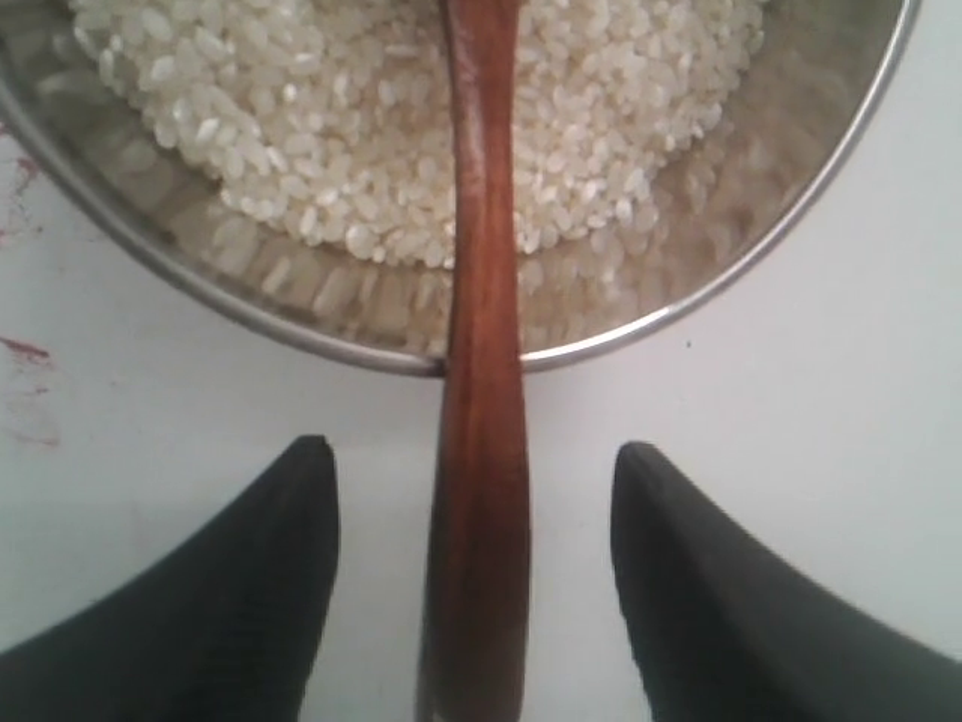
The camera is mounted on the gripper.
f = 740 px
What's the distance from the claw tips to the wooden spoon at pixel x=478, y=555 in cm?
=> 1.9 cm
